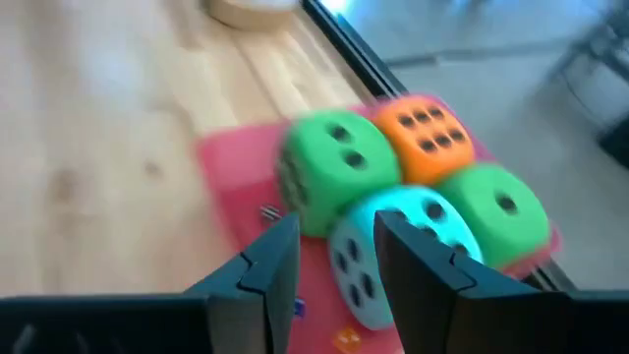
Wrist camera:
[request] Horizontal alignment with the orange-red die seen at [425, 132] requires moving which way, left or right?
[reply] right
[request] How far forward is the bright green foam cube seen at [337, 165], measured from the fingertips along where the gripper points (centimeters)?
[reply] 12.2
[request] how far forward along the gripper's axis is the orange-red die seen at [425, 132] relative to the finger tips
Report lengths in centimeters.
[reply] 17.3
